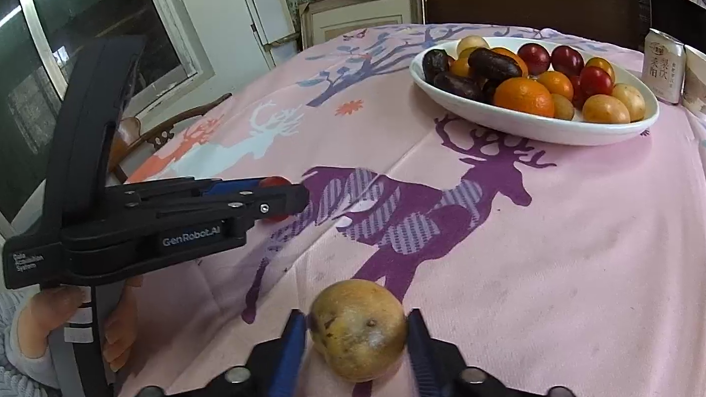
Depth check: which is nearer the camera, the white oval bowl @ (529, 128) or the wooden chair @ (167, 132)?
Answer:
The white oval bowl is closer to the camera.
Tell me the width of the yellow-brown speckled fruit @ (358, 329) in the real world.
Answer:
Approximately 37 mm.
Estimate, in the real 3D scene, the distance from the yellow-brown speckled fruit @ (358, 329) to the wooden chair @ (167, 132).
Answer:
The distance is about 1156 mm.
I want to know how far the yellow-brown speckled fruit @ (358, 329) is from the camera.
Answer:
Looks like 107 mm.
